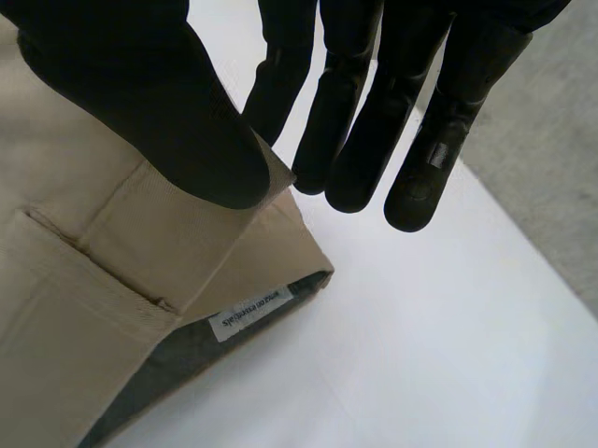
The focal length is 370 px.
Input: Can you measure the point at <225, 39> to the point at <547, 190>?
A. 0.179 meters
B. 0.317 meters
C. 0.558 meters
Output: C. 0.558 meters
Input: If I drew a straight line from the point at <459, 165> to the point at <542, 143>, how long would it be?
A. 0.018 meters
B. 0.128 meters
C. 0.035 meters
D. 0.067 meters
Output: B. 0.128 meters
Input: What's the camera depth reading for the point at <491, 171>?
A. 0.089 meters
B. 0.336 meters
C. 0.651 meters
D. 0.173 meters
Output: C. 0.651 meters
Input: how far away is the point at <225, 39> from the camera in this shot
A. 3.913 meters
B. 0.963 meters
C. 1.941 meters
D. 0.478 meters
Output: D. 0.478 meters
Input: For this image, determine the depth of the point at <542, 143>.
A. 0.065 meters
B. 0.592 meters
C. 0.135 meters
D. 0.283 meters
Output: B. 0.592 meters
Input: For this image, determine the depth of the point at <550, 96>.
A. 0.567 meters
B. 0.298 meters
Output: A. 0.567 meters
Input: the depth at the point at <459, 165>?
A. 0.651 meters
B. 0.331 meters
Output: A. 0.651 meters
